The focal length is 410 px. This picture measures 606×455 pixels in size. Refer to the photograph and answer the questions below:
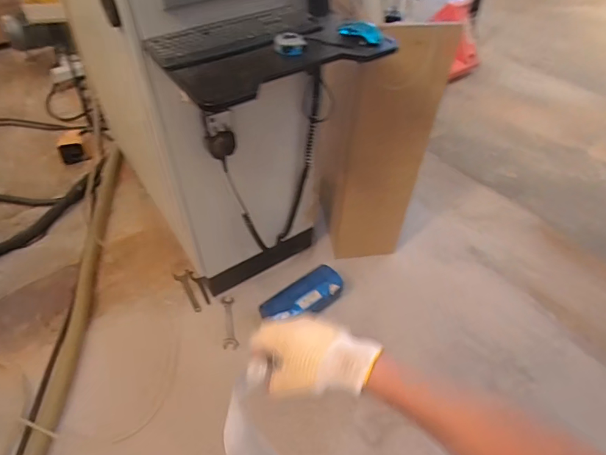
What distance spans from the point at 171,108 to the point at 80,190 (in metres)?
1.33

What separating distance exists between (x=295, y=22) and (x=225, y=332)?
1.18m

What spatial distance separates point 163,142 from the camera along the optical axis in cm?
122.2

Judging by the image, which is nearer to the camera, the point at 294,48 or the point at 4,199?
the point at 294,48

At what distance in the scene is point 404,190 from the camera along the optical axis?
160.8 centimetres

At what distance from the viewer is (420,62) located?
1237mm

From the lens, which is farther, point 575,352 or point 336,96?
point 575,352

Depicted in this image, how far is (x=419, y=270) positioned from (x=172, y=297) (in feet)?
3.63

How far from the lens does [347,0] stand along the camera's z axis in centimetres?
127.7

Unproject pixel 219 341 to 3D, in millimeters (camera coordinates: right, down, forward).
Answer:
(-338, 460, 1648)

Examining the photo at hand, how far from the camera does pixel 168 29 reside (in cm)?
98.2

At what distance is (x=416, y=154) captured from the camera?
1487 millimetres

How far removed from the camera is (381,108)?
53.76 inches

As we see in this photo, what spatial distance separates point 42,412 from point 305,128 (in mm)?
1365

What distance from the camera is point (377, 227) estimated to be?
1740 millimetres

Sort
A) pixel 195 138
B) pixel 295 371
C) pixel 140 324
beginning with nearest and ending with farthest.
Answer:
pixel 295 371 → pixel 195 138 → pixel 140 324

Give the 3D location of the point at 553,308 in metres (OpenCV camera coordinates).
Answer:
(1.101, 0.357, 1.796)

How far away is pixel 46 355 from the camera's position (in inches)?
62.98

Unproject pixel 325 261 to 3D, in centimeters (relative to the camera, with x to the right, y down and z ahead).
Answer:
(10.0, 15.5, 184.6)

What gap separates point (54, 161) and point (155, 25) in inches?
66.27

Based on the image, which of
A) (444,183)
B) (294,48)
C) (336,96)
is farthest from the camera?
(444,183)

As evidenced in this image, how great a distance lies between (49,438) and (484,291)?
5.894 ft
